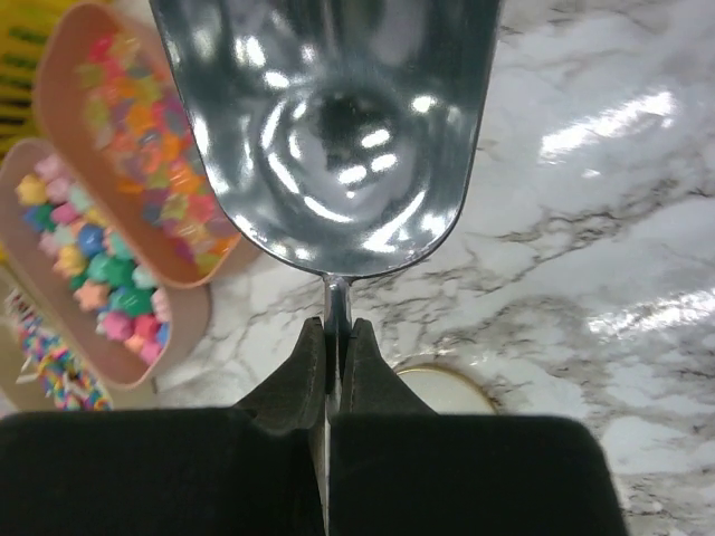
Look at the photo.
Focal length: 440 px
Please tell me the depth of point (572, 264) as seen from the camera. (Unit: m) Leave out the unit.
0.221
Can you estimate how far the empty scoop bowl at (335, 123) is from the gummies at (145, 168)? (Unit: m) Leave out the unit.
0.246
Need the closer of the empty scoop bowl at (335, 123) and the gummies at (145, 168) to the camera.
empty scoop bowl
